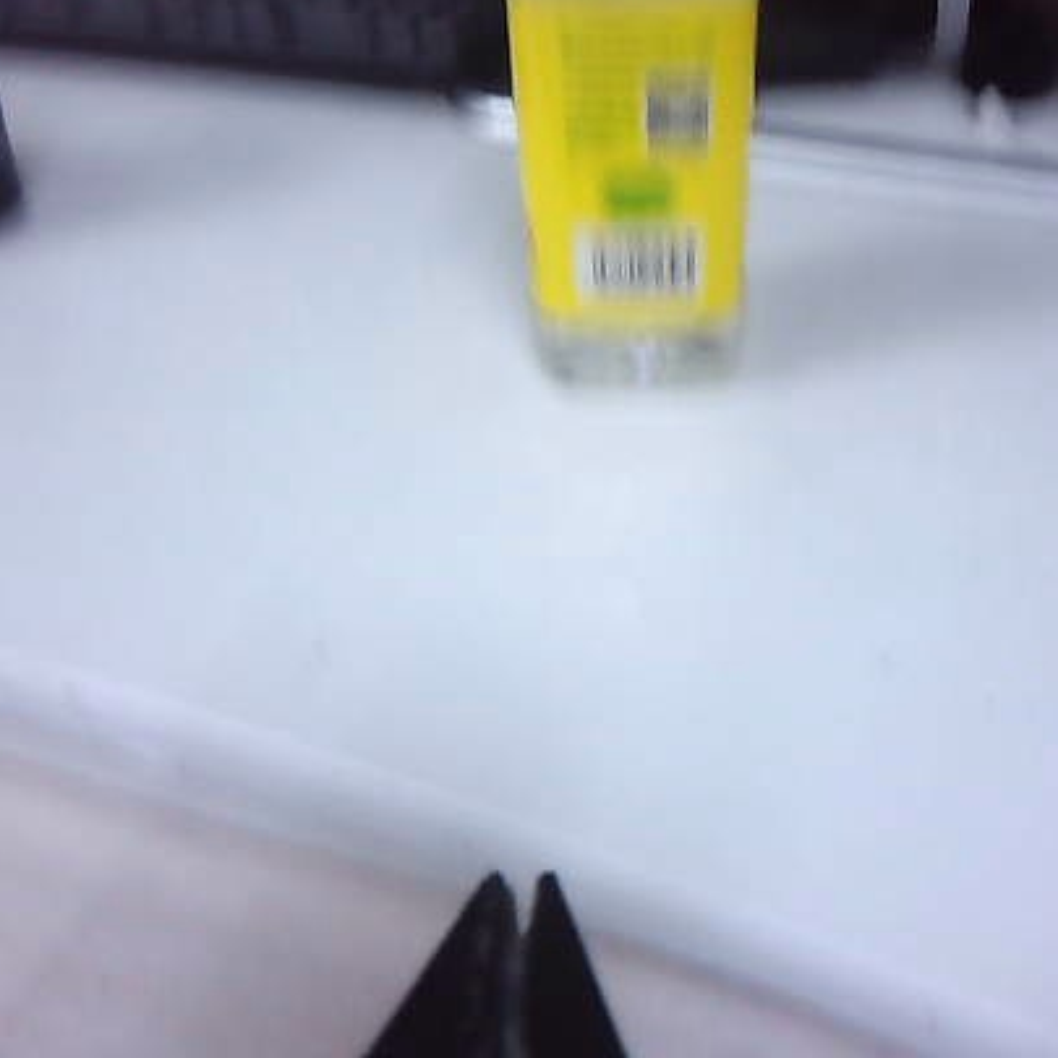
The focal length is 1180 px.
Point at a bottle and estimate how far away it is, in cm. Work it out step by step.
Pixel: (630, 103)
Opposite edges: (515, 94), (753, 94)
Size in the image = 753 - 515 = 238 px
True size ≈ 5.5 cm
Depth = focal length × true size / size in the image = 1180 × 5.5 / 238 = 27.3 cm
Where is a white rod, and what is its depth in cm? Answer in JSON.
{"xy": [1017, 189], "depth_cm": 42.0}
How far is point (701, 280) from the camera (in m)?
0.295
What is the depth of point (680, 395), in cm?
31.1
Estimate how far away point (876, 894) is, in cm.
18.9
